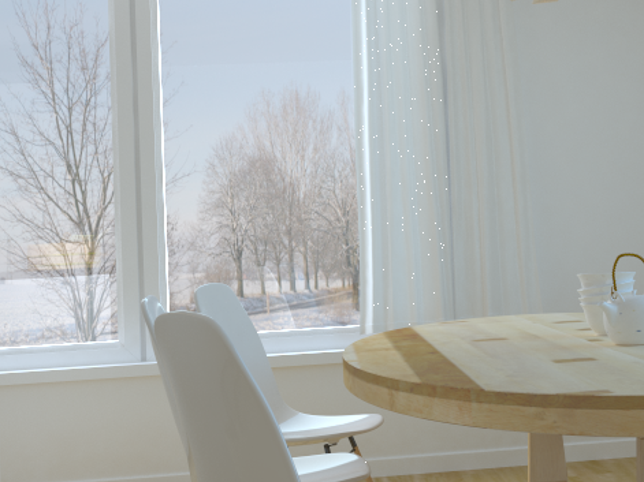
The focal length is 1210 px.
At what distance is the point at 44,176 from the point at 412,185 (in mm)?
1583

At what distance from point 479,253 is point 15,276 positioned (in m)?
1.98

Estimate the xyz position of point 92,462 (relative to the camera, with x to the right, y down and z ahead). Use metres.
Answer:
(-0.94, 0.91, 5.28)

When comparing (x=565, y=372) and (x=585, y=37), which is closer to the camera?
(x=565, y=372)

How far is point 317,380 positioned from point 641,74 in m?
1.97

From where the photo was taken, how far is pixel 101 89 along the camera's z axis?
5.38 meters

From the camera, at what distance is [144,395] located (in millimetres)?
5281

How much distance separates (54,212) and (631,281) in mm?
3047

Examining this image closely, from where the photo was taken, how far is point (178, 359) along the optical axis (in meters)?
2.03

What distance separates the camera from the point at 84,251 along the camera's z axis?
17.6 feet

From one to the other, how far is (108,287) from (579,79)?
2.24 m

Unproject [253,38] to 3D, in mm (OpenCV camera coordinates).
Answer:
(-303, -898, 5382)

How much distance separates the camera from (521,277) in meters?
5.21

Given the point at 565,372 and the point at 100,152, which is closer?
the point at 565,372

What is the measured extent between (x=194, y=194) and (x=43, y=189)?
2.10ft

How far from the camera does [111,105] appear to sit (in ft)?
17.6

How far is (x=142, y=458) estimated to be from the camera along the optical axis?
17.3 feet

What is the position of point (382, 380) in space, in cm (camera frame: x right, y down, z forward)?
(12, 28, 247)

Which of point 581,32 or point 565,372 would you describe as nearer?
point 565,372

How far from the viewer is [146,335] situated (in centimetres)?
534

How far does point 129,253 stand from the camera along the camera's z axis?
534 centimetres
